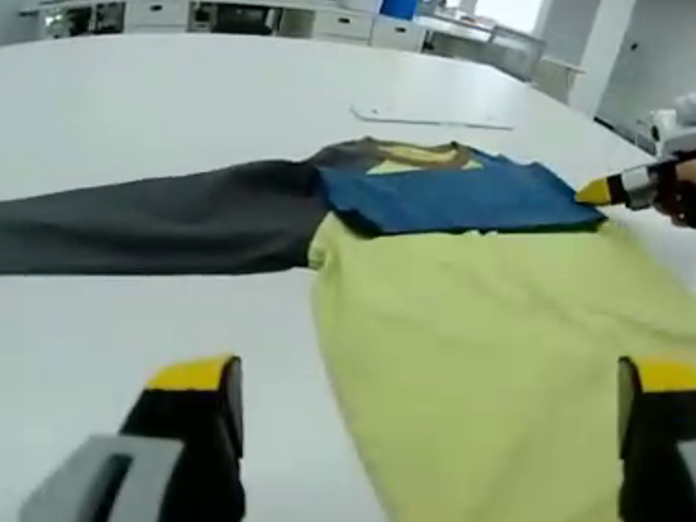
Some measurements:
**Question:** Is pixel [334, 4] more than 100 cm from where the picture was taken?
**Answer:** yes

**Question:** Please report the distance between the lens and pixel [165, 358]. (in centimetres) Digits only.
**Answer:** 19.4

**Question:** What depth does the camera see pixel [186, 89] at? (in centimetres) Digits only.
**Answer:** 50.3

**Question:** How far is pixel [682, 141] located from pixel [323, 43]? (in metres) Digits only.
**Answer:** 0.904

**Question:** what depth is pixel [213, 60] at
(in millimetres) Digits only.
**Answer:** 654

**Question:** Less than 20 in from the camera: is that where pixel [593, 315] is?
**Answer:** yes

